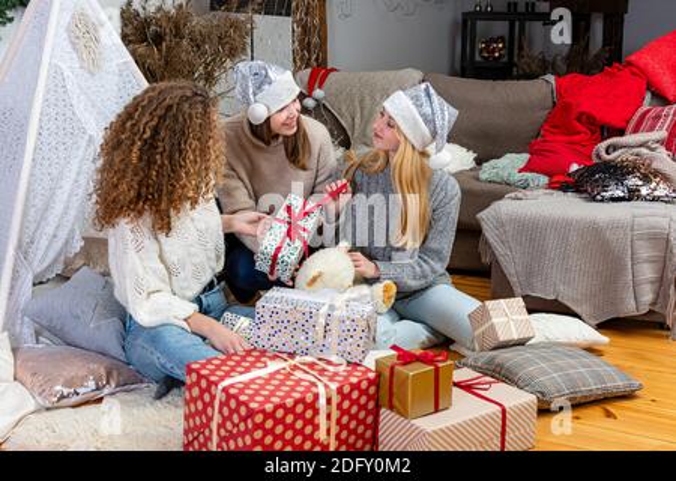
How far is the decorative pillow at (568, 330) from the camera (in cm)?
295.7
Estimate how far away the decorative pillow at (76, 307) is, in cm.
265.2
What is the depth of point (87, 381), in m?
2.492
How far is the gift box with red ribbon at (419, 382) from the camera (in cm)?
208.0
